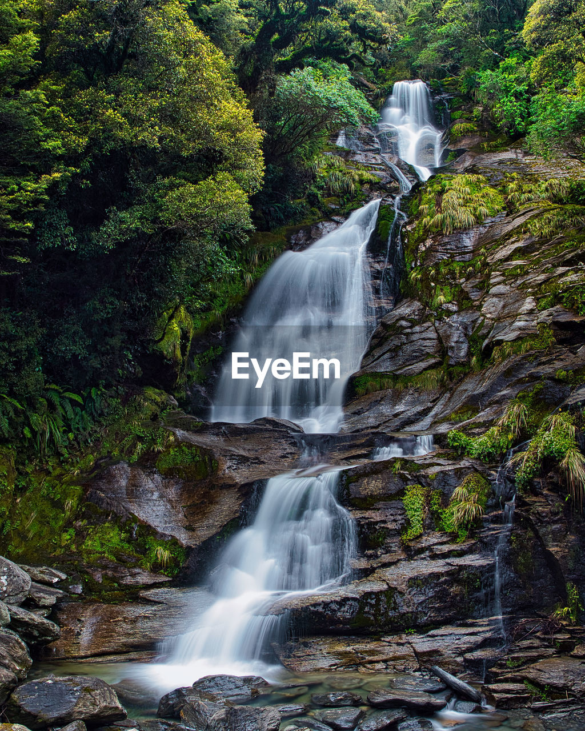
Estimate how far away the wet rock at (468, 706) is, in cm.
671.5
